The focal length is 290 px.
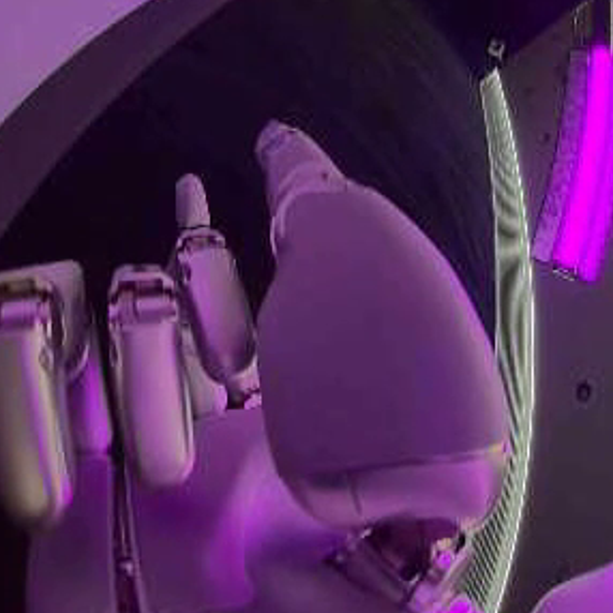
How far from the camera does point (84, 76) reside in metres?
0.181

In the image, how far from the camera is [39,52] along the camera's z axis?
4.22 inches

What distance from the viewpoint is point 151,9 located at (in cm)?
21.2

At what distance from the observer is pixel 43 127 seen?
0.548ft

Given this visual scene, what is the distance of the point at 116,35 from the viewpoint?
185 mm

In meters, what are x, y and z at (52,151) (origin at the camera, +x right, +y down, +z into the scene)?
(-0.259, -0.116, 0.200)

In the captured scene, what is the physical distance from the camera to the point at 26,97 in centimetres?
12.3

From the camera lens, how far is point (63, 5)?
0.100 meters

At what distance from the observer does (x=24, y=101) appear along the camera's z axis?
0.408 feet

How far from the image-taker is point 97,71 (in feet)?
0.646
